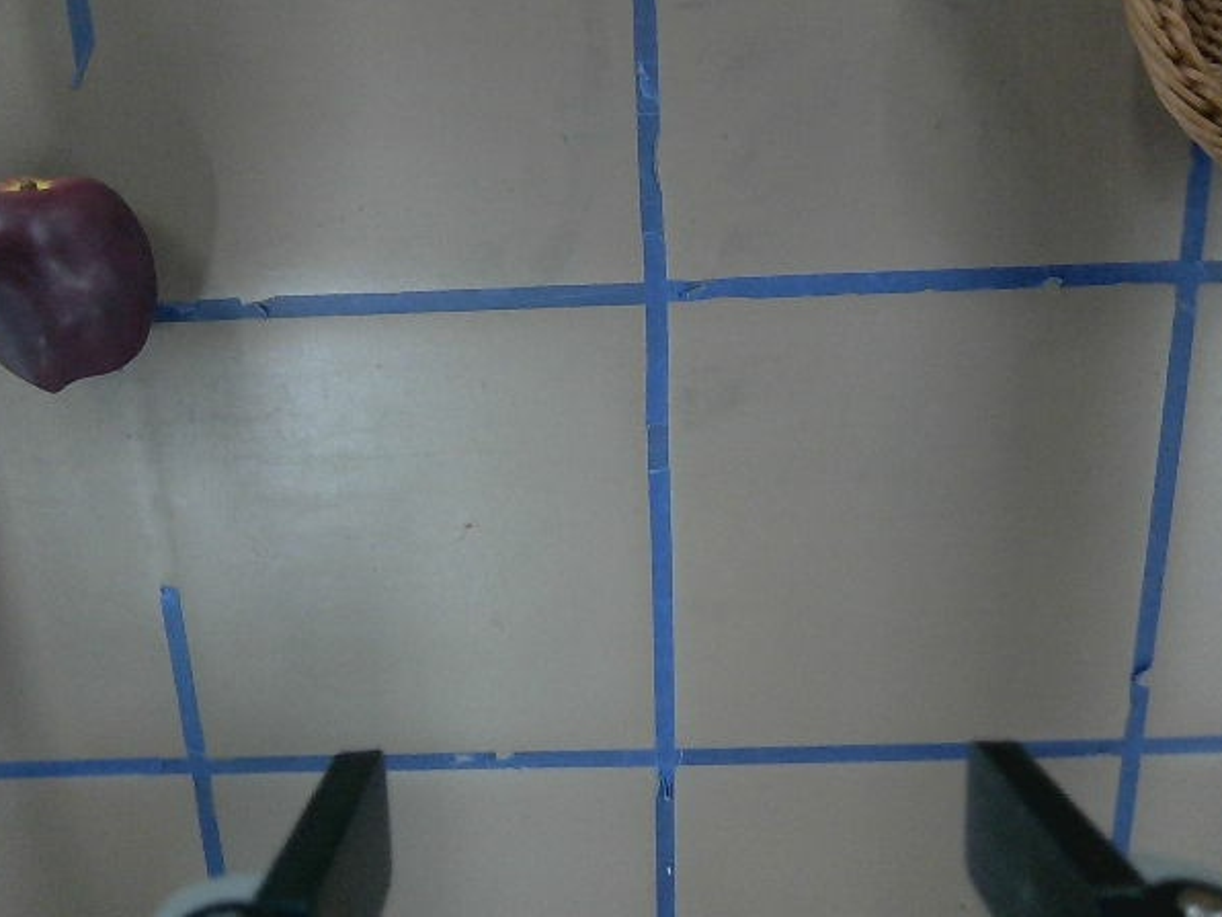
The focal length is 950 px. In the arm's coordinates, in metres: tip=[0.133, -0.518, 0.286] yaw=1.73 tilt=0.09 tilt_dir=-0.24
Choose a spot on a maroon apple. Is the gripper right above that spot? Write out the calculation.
Maroon apple: at (48, 261)
Where the gripper would land: (648, 428)
Offset right in the picture ≈ -0.230 m
Offset up in the picture ≈ 0.083 m
Picture right, in the arm's axes = (cos(yaw), sin(yaw)) = (cos(1.73), sin(1.73)) = (-0.159, 0.987)
Picture up, in the arm's axes = (-sin(yaw), cos(yaw)) = (-0.987, -0.159)
Move = offset right × picture right + offset up × picture up = -0.230 × (-0.159, 0.987) + 0.083 × (-0.987, -0.159) = (-0.045, -0.240) m
Goal = tip + move = (0.133, -0.518) + (-0.045, -0.240) = (0.088, -0.758) m
Distance to move = √((-0.045)² + (-0.240)²) = 0.244 m
Lined up (within 0.02 m)? 0.244 ≥ 0.02, so no
